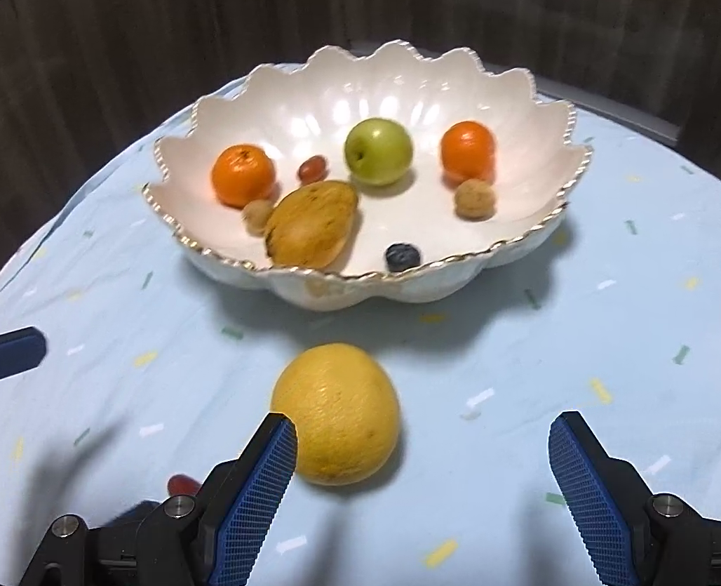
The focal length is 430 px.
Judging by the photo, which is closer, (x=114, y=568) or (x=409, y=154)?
(x=114, y=568)

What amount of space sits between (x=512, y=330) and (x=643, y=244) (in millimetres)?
129

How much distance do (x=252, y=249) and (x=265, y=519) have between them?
20.2 cm

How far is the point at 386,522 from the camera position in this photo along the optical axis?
0.550 feet

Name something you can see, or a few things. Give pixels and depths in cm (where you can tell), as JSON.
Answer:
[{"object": "red grape tomato", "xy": [182, 482], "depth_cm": 17.4}, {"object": "yellow pear", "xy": [311, 224], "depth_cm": 23.4}, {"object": "white scalloped bowl", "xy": [205, 128], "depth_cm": 30.6}, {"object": "blueberry", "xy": [401, 257]}, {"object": "large yellow citrus", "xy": [337, 413], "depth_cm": 15.3}, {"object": "green apple", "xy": [378, 151], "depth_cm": 27.9}]

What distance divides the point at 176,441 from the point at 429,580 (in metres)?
0.139

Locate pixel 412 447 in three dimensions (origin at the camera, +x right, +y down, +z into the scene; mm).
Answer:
(22, 71, 189)

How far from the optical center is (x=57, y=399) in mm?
219

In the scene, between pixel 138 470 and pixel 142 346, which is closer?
pixel 138 470

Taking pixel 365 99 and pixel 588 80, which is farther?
pixel 588 80

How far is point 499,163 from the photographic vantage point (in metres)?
0.296

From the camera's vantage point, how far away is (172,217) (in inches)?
8.90

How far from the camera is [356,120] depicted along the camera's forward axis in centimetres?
35.7

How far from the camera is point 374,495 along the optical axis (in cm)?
17.6

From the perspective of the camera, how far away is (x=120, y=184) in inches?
14.00

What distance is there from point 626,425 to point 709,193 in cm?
24.2

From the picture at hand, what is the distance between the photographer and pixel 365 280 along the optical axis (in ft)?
0.595

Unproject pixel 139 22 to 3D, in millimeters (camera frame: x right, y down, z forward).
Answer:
(-478, -551, 684)
